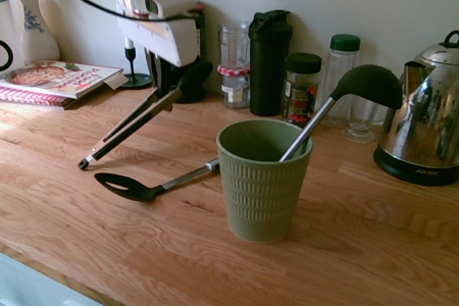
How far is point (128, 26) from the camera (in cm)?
72.4
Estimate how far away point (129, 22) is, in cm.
71.8
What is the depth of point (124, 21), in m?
0.727
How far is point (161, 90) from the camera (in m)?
0.744
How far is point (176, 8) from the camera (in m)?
0.600
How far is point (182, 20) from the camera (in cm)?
61.9
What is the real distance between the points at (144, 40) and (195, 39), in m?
0.114
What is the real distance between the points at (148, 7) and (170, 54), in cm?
7.7
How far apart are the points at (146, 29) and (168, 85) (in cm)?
11.1
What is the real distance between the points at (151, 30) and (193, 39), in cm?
8.5
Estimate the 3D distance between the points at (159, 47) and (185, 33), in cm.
6.5
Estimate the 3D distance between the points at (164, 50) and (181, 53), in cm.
4.2
